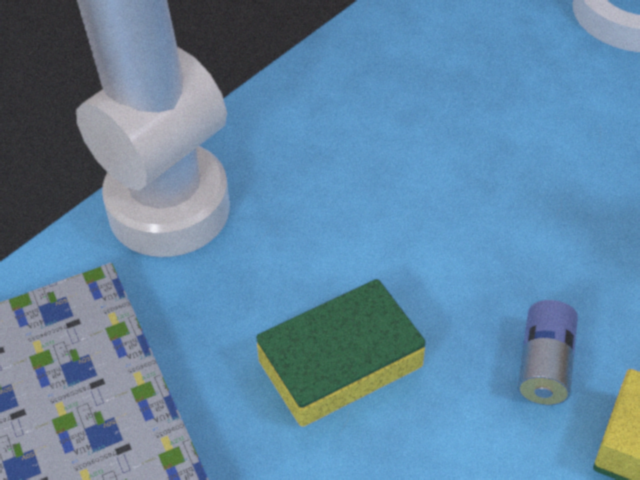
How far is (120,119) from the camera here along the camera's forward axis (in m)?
0.692

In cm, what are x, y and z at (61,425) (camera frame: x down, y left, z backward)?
(11.4, 15.9, -67.2)

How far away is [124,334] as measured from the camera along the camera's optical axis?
2.342 ft

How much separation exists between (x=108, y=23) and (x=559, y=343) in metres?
0.343

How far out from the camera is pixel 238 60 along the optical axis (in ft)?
6.773

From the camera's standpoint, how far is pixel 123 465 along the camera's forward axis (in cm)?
65.4

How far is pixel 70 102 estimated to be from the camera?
1.998 metres

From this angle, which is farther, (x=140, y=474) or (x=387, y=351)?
(x=387, y=351)

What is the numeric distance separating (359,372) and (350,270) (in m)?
0.109

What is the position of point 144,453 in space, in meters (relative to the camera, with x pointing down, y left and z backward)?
(0.129, 0.106, -0.659)

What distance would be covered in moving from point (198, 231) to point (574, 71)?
0.351m

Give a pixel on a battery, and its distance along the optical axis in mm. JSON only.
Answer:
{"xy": [548, 353], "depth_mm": 690}

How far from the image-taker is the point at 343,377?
0.685 metres

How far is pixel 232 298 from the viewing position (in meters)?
0.762

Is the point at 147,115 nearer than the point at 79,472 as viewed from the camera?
No

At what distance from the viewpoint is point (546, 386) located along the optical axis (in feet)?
2.253

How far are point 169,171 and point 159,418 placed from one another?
0.171 meters

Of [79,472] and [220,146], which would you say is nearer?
[79,472]
